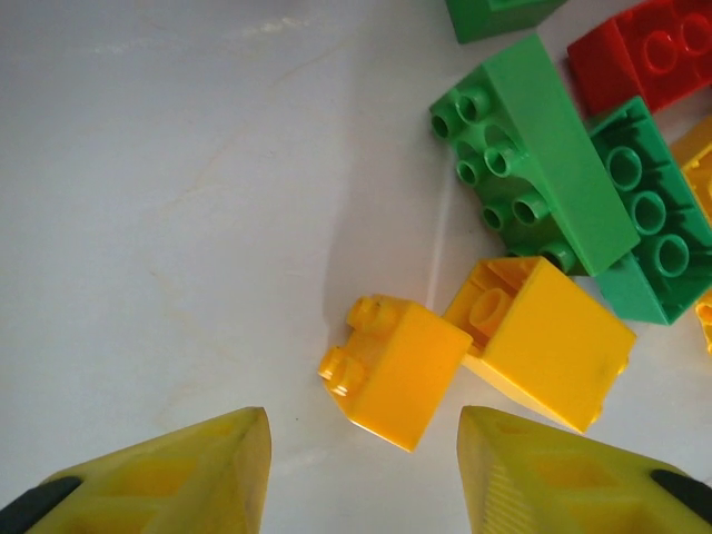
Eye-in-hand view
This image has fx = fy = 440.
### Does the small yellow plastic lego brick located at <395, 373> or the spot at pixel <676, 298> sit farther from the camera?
the spot at pixel <676, 298>

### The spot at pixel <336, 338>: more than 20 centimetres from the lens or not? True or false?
false

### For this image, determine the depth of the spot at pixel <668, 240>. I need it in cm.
That's 13.4 centimetres.

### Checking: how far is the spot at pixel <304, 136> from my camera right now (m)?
Maybe 0.127 metres.

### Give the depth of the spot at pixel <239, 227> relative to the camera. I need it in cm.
Roughly 12.3 centimetres.

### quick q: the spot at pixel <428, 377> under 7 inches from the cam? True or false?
true

